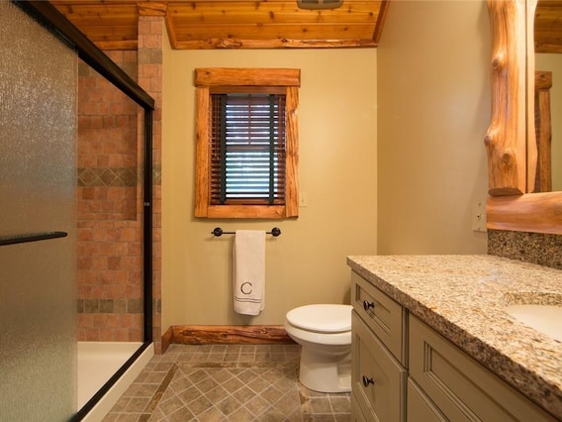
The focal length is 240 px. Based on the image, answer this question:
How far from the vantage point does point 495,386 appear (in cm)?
36

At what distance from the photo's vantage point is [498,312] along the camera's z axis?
1.52ft

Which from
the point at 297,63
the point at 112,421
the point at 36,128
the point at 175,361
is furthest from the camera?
the point at 297,63

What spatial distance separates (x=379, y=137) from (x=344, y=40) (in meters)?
0.81

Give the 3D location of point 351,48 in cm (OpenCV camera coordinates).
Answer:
(55, -129, 197)

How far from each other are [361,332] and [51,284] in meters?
1.20

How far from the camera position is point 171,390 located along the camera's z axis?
1362mm

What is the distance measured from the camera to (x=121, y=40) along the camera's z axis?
1.85m

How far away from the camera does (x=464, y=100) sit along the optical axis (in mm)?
1130

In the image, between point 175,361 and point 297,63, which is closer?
point 175,361

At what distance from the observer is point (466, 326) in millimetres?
406

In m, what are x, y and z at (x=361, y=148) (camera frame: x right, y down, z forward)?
(0.63, -0.50, 1.98)

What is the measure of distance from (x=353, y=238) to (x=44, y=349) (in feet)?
6.11

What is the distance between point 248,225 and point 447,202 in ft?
4.18

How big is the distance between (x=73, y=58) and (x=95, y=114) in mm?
960

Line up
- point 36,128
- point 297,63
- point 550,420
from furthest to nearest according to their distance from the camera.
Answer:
point 297,63 > point 36,128 > point 550,420

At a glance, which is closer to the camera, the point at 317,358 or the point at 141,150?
the point at 317,358

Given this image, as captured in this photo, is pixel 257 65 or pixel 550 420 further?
pixel 257 65

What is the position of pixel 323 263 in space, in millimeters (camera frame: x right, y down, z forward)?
(325, 420, 1963)

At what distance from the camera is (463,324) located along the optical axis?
41 cm

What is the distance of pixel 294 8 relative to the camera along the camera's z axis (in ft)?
5.88

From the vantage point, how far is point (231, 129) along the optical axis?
1921 mm

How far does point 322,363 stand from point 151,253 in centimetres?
130
